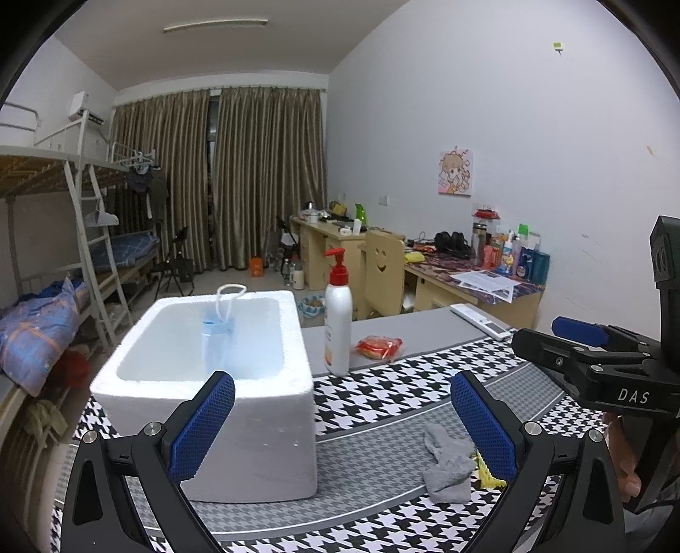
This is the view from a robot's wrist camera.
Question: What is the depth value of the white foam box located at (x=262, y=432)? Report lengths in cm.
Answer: It's 15.2cm away.

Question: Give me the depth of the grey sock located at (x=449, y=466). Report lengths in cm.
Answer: It's roughly 21.8cm from the lens.

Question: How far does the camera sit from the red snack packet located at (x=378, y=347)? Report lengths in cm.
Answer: It's roughly 45.1cm from the lens.

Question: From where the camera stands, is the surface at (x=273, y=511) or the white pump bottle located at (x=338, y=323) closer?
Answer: It looks like the surface at (x=273, y=511) is nearer.

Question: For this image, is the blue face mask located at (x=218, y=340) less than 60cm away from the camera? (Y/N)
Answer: Y.

